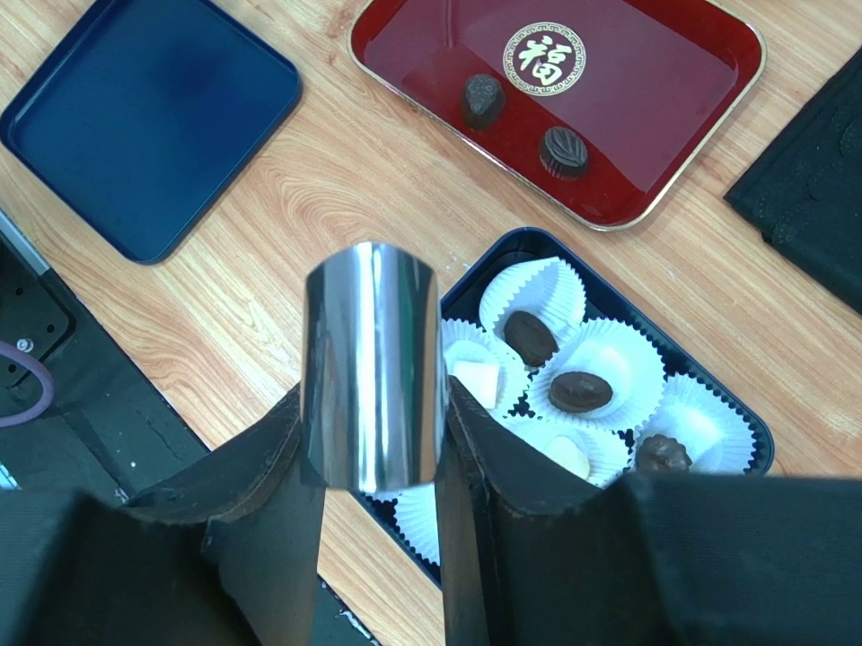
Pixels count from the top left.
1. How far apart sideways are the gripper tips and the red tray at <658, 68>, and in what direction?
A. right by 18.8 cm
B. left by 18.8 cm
A
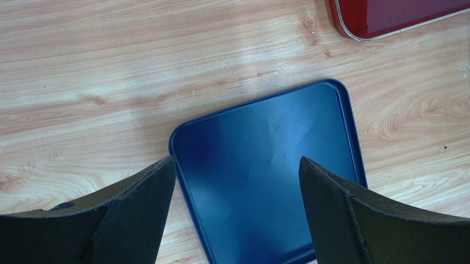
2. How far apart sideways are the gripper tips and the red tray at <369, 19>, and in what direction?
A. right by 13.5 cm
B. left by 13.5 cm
A
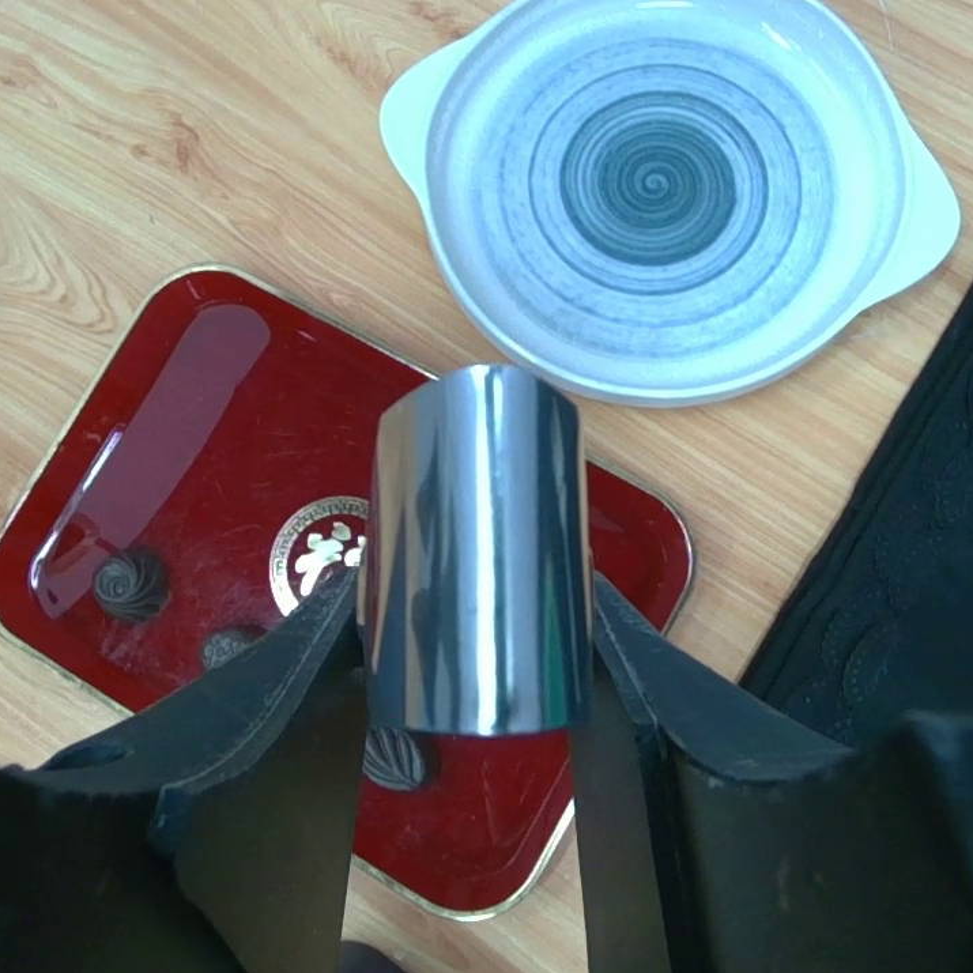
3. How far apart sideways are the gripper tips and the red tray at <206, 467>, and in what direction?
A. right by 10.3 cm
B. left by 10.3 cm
B
